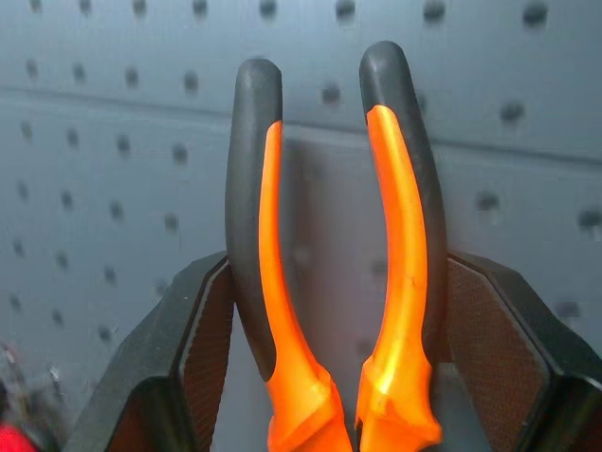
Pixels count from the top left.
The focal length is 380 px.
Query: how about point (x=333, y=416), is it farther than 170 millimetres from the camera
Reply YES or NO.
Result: NO
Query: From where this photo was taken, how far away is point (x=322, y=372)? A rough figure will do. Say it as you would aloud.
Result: Eighty-nine millimetres
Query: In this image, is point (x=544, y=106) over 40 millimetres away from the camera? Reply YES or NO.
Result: YES
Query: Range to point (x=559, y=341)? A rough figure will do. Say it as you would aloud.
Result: Sixty-two millimetres
